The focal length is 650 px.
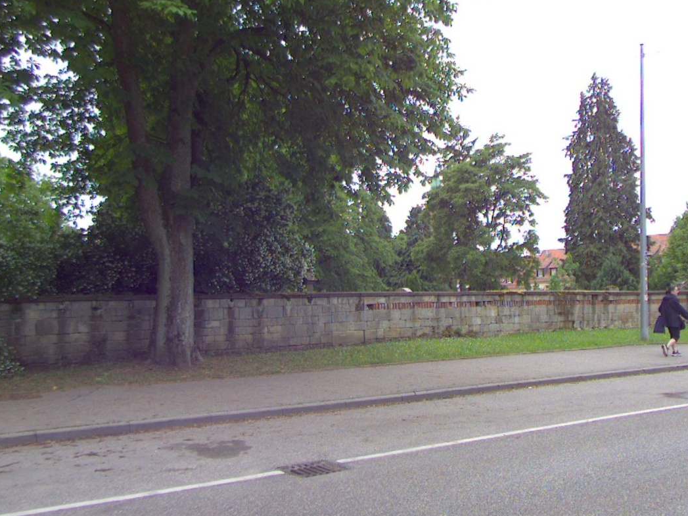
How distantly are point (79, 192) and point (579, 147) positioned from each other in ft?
158

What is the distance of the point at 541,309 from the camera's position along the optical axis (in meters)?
20.9

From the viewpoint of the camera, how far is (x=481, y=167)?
53.3 metres

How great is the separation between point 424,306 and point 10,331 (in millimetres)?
10309

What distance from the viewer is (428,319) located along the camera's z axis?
18.1 m

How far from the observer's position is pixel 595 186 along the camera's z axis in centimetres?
5448

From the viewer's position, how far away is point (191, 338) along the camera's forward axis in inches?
499

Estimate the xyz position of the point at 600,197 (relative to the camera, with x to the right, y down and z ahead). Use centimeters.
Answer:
(2153, -490, 5421)

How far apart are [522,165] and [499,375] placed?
47.4m

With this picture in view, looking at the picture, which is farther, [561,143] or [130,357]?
[561,143]

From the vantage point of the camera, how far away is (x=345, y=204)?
1480 inches

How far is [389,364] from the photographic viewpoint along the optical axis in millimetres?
12496

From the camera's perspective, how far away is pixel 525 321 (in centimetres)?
2038

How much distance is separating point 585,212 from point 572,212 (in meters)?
1.27

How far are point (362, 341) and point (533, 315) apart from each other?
7594 mm

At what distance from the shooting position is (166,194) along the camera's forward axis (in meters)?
12.5

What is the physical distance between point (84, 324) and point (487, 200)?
171 ft

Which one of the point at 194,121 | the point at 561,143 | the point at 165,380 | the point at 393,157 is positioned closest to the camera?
the point at 165,380

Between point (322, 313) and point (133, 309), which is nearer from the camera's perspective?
point (133, 309)

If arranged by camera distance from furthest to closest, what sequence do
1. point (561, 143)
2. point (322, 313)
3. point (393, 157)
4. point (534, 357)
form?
point (561, 143) → point (322, 313) → point (393, 157) → point (534, 357)

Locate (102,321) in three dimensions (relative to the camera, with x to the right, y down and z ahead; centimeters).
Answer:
(-501, 128, 1347)

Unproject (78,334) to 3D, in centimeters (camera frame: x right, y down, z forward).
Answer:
(-543, 152, 1326)

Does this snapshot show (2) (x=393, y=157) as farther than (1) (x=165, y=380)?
Yes
